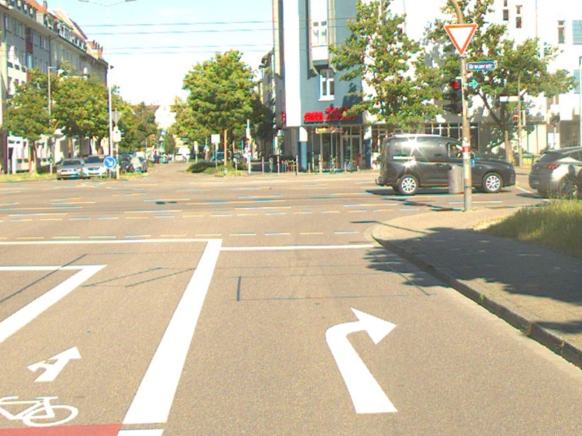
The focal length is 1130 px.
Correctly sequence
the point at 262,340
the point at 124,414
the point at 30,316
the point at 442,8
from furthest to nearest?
the point at 442,8 > the point at 30,316 > the point at 262,340 > the point at 124,414

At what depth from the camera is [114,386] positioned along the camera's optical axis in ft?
26.3

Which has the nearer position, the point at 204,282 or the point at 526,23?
the point at 204,282

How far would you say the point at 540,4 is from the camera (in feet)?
252

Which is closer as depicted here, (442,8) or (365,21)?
(365,21)

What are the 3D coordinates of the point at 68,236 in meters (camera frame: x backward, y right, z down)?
(-23.59, -4.48, 0.33)

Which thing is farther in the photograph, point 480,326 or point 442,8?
point 442,8

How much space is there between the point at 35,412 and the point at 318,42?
229 feet

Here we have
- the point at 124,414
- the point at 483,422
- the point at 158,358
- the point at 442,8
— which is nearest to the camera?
the point at 483,422

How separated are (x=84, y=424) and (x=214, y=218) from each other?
834 inches

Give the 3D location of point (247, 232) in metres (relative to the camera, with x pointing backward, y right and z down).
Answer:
(-23.55, -0.88, 0.28)

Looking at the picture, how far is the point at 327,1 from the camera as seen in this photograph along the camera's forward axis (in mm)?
75153

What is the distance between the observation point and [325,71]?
76242 millimetres

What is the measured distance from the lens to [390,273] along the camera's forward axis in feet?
49.2

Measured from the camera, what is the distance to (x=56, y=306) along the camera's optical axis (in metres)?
12.4

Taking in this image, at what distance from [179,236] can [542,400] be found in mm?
15928

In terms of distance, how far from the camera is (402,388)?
299 inches

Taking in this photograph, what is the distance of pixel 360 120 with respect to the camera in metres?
74.5

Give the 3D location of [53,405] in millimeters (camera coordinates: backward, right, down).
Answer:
(-7430, -1489, 1131)

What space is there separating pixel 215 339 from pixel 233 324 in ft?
3.26

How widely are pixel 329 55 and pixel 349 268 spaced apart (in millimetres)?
60506

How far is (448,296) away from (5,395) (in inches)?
227

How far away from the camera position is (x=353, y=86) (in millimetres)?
74623
